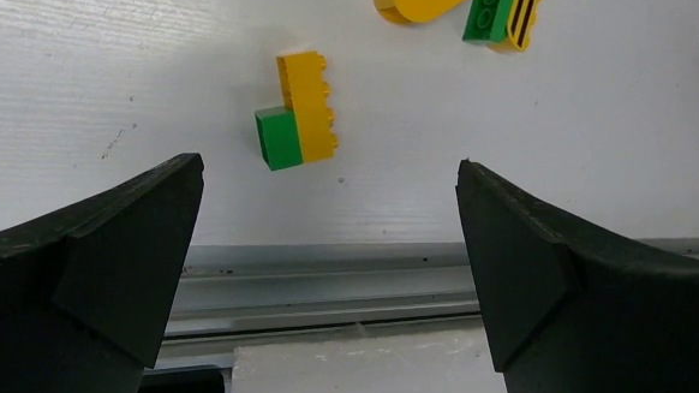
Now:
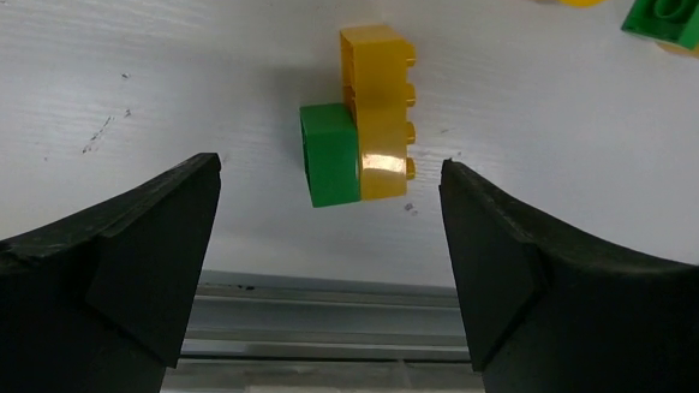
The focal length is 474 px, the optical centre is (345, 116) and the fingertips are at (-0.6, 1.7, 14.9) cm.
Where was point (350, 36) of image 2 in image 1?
[282, 55]
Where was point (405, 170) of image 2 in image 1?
[330, 140]
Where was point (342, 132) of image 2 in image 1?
[284, 116]
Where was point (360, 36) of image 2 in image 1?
[289, 55]
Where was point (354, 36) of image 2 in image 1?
[285, 54]
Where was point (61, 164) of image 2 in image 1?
[86, 168]
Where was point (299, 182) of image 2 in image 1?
[259, 165]
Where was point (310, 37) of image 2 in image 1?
[257, 63]
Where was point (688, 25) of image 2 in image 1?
[493, 28]
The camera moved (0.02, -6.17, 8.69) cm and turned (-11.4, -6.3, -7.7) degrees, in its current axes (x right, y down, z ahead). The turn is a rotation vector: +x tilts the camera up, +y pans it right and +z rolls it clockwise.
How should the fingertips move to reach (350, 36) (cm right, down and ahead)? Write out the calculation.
Same point in image 1: (282, 55)
Lens distortion: small
With the camera's turn undone = (282, 55) rotated by (11.4, 6.3, 7.7) degrees = (348, -49)
Disparity in y = -49 − 36 = -85 px
Pixels from centre = -49 − 116 = -165 px
Depth = (focal length × move down − pixels from centre × move ahead) ÷ disparity = (474 × (-6.17) − (-165) × 8.69) ÷ (-85) = (-2924.58 − (-1433.85)) ÷ (-85) = -1490.73 ÷ (-85) = 17.5 cm
Right of the camera = (x − centre x) × depth ÷ focal length = (350 − 345) × 17.5 ÷ 474 = 0.2 cm
Down from the camera = (y − centre y) × depth ÷ focal length = (36 − 116) × 17.5 ÷ 474 = -3.0 cm
Offset = (right, down, depth) − fingertips = (0.2, -3.0, 17.5) − (-0.6, 1.7, 14.9) = (0.8, -4.7, 2.6) cm
Is that point where the fingertips would close? no
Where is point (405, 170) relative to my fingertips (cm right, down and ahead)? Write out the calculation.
Same point in image 1: (330, 140)
Lens distortion: small
With the camera's turn undone = (330, 140) rotated by (11.4, 6.3, 7.7) degrees = (386, 47)
Disparity in y = 47 − 170 = -123 px
Pixels from centre = 47 − 116 = -69 px
Depth = (focal length × move down − pixels from centre × move ahead) ÷ disparity = (474 × (-6.17) − (-69) × 8.69) ÷ (-123) = (-2924.58 − (-599.61)) ÷ (-123) = -2324.97 ÷ (-123) = 18.9 cm
Right of the camera = (x − centre x) × depth ÷ focal length = (405 − 345) × 18.9 ÷ 474 = 2.4 cm
Down from the camera = (y − centre y) × depth ÷ focal length = (170 − 116) × 18.9 ÷ 474 = 2.2 cm
Offset = (right, down, depth) − fingertips = (2.4, 2.2, 18.9) − (-0.6, 1.7, 14.9) = (3.0, 0.5, 4.0) cm
Is that point where the fingertips would close? no
